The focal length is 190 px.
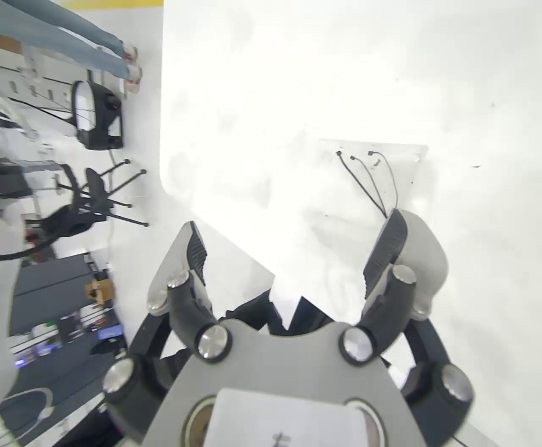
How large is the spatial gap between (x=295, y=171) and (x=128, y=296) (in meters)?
4.29

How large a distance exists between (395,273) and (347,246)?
0.530ft

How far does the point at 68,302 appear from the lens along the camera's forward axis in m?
3.20

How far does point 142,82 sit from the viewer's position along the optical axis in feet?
5.85

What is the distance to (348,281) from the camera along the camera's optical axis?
9.16 inches

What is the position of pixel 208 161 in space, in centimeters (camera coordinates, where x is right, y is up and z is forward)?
(-14.7, 9.0, 35.1)

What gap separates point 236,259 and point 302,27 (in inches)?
55.26

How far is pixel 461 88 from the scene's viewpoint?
153 millimetres

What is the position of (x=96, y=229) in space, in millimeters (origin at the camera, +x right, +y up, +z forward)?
(-3348, -360, 3314)

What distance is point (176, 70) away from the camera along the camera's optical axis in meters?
0.36

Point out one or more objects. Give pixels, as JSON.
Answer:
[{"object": "clear sheet", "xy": [407, 155]}]

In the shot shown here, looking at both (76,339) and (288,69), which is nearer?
(288,69)

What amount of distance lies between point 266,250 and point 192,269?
0.22 m

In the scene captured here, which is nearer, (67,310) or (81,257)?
(67,310)

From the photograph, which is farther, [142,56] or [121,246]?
[121,246]

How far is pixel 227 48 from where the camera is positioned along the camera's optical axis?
28.4cm

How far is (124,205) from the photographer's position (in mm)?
2414

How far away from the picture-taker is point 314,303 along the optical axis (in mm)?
266
